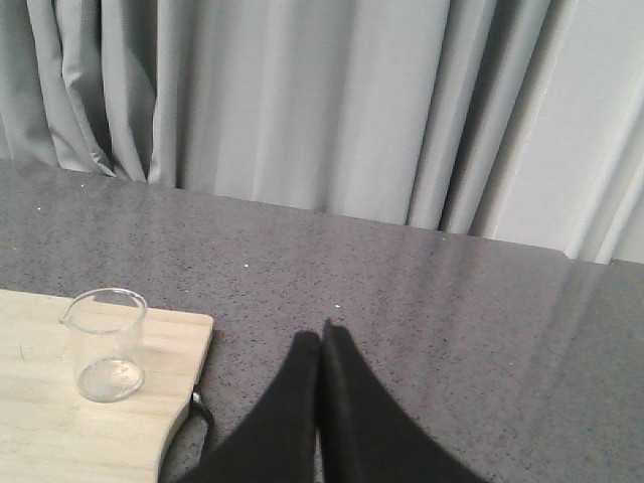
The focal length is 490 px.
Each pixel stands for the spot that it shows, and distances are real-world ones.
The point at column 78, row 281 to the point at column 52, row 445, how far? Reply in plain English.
roughly 21.4 cm
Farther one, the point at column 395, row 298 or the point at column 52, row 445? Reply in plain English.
The point at column 395, row 298 is more distant.
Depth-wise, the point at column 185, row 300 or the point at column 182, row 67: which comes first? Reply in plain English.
The point at column 185, row 300.
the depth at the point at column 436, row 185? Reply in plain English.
71.7 cm or so.
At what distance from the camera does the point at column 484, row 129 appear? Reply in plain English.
69.0 cm, roughly.
